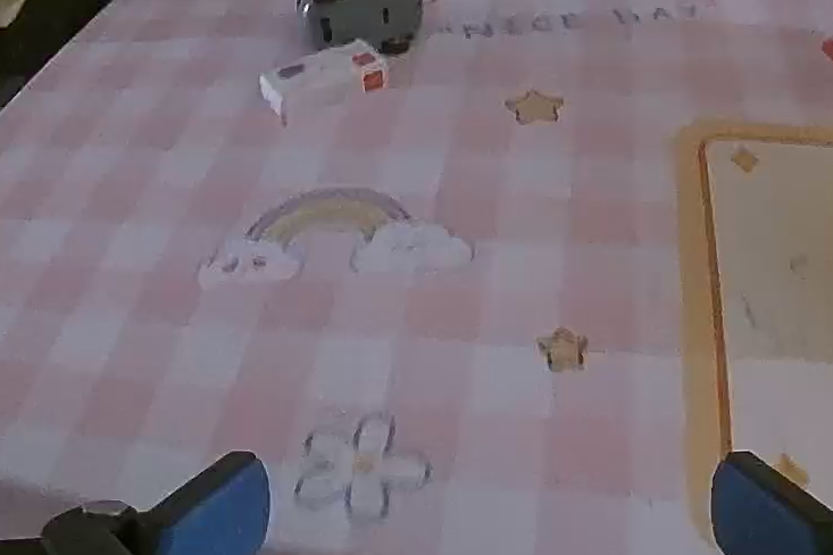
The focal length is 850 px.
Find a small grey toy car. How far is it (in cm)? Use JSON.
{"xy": [342, 8], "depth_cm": 40.3}
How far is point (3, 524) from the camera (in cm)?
24.8
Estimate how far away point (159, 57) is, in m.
0.444
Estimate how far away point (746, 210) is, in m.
0.326
